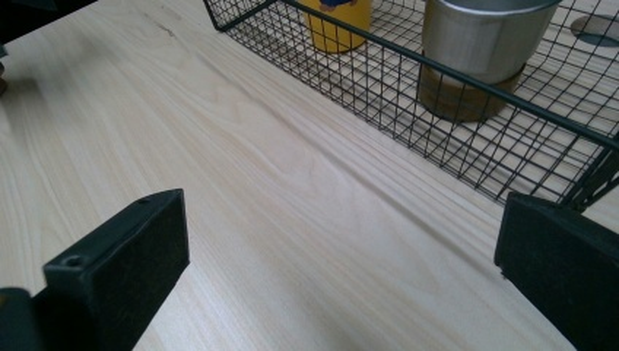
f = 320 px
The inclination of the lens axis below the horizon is 54 degrees.
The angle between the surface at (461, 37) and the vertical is 5 degrees.
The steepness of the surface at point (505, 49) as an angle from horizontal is 85 degrees.
